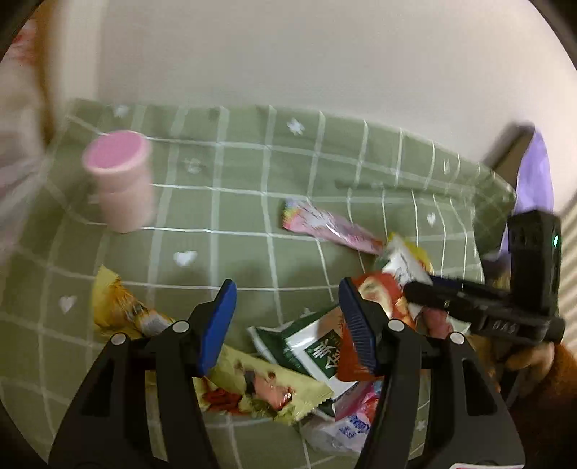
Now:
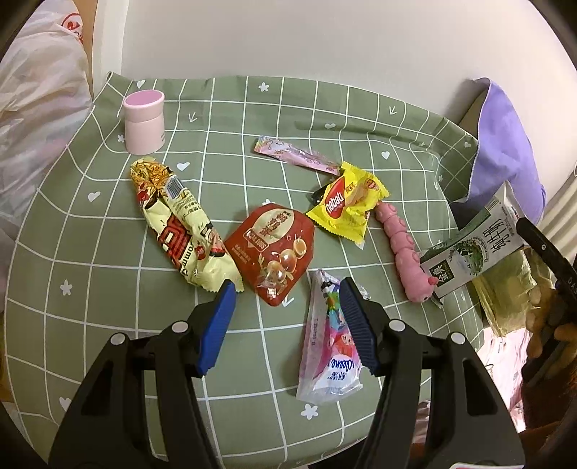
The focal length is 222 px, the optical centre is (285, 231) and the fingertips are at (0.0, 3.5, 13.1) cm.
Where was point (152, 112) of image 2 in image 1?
[131, 174]
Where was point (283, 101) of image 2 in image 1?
[320, 149]
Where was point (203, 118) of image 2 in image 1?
[208, 167]
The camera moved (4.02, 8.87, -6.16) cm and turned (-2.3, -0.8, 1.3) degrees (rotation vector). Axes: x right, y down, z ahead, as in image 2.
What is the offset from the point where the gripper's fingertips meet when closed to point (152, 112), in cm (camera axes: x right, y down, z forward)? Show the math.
In image 1: (131, 174)
Lens distortion: too large to triangulate
Depth ≈ 17.8 cm
Right of the camera ≈ -14.2 cm
Down from the camera ≈ -12.7 cm
From the fingertips = (right, down, depth) − fingertips = (-14.2, -12.7, 17.8) − (0.0, 3.5, 13.1) = (-14.2, -16.2, 4.7) cm
Would closing now pinch that exact spot? no
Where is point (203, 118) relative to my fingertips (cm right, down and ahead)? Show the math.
In image 1: (208, 167)
Lens distortion: too large to triangulate
Depth ≈ 26.2 cm
Right of the camera ≈ -11.4 cm
Down from the camera ≈ -15.6 cm
From the fingertips = (right, down, depth) − fingertips = (-11.4, -15.6, 26.2) − (0.0, 3.5, 13.1) = (-11.4, -19.1, 13.1) cm
Would closing now pinch that exact spot? no
